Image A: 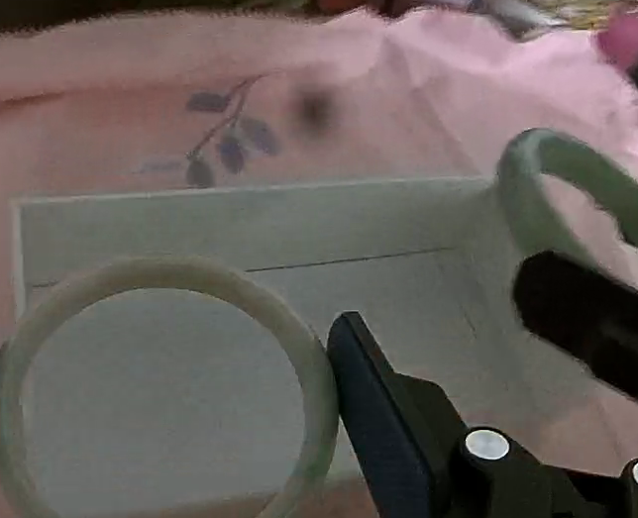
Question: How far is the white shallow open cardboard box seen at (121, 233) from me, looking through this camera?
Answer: About 183 mm

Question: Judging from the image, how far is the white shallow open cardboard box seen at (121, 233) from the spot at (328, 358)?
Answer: About 95 mm

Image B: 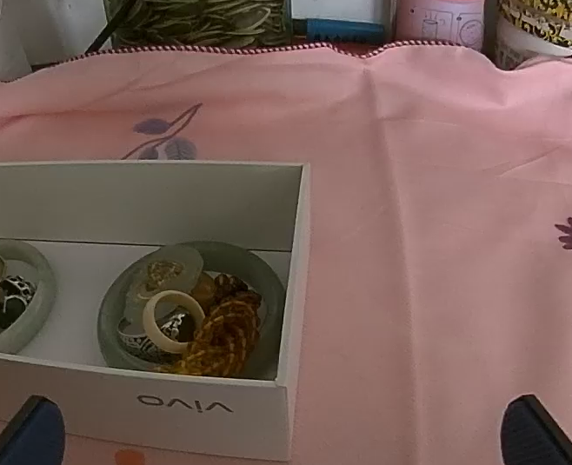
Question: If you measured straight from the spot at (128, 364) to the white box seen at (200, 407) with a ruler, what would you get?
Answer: About 48 mm

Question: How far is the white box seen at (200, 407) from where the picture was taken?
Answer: About 138 mm

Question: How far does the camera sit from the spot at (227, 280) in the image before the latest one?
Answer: About 120 mm

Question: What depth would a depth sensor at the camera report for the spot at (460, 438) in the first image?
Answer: About 86 mm

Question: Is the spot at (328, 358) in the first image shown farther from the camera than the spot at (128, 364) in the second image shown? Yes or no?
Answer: No

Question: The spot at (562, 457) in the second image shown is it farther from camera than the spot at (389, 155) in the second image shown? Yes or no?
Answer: No

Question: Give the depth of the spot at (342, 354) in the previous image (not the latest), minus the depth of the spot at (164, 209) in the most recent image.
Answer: -99 mm

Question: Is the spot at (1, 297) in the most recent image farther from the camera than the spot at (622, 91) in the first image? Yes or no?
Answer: No

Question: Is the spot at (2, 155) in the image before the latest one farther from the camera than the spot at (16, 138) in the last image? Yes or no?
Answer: No

